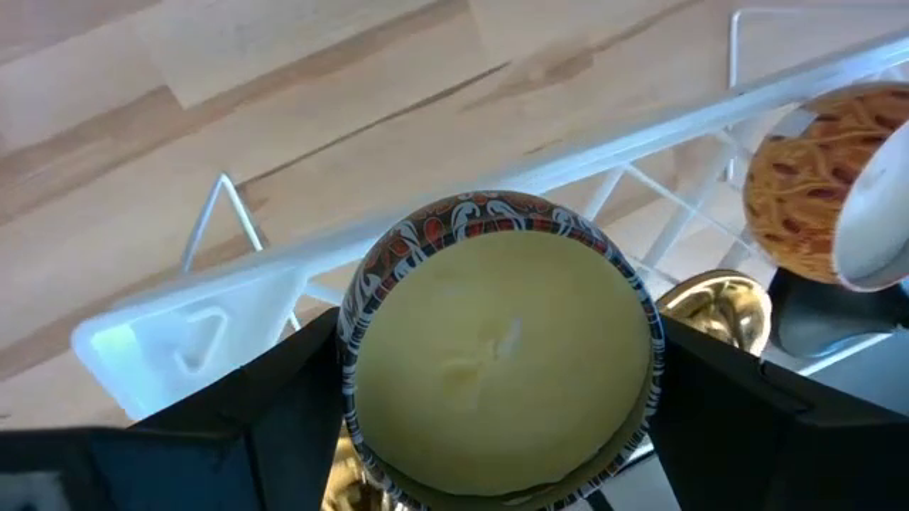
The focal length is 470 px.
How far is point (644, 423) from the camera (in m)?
0.088
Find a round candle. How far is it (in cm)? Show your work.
Location: (499, 355)
Edge pixels: (338, 350), (663, 350)
Size in the image = 663 - 338 = 325 px
Actual size ≈ 6.0 cm
Distance = focal length · actual size / size in the image = 470 · 6.0 / 325 = 8.7 cm
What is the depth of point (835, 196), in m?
0.127
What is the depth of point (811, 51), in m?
0.324
